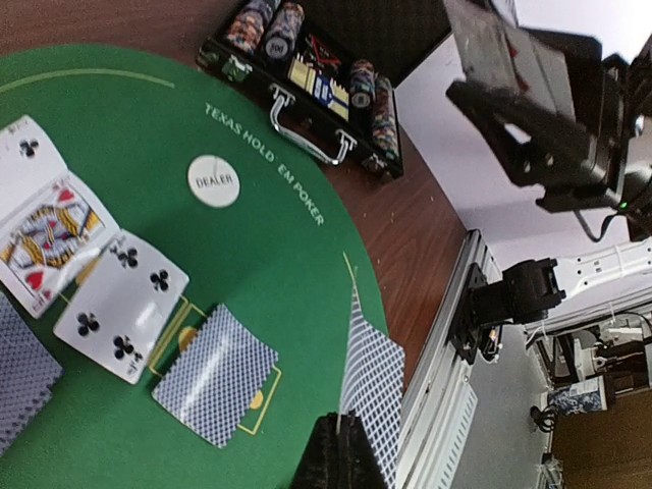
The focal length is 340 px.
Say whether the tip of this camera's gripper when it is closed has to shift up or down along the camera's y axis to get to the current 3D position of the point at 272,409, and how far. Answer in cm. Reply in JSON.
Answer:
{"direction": "down", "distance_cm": 6.3}

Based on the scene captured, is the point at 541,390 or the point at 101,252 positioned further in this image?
the point at 541,390

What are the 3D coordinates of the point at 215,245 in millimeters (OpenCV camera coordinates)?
(-92, -7, 251)

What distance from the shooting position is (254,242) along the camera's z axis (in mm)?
277

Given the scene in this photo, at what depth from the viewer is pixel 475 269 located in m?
0.564

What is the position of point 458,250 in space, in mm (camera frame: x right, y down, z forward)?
(213, -8, 568)

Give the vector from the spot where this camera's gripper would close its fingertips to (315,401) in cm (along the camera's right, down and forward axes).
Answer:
(-1.8, 6.9, 17.1)

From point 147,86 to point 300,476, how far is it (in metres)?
0.311

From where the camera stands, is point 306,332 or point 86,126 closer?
point 86,126

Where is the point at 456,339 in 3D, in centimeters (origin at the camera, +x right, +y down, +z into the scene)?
(16.8, 11.8, 44.6)

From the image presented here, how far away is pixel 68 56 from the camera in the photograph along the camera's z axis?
0.194 meters

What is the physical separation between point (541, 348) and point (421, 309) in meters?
0.635

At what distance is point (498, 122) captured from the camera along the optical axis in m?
0.170

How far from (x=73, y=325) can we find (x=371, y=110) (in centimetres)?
44.6

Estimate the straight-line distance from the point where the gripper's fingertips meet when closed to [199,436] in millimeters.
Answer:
149

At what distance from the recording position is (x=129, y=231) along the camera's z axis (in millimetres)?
204

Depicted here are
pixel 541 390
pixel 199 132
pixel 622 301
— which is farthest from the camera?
pixel 541 390

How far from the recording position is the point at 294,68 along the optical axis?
1.210ft

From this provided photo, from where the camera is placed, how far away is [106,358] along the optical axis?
16.5cm

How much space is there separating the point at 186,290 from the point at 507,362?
0.585 metres

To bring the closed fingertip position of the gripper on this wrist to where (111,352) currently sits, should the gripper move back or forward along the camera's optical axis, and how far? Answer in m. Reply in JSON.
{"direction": "forward", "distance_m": 0.075}

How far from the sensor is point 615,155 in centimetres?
13.3

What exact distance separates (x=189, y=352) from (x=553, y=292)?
43.5 cm

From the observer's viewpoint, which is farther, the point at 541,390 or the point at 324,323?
the point at 541,390

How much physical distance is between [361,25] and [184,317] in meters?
0.492

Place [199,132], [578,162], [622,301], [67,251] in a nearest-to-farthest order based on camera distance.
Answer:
[578,162], [67,251], [199,132], [622,301]

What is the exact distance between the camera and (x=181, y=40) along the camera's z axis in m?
0.291
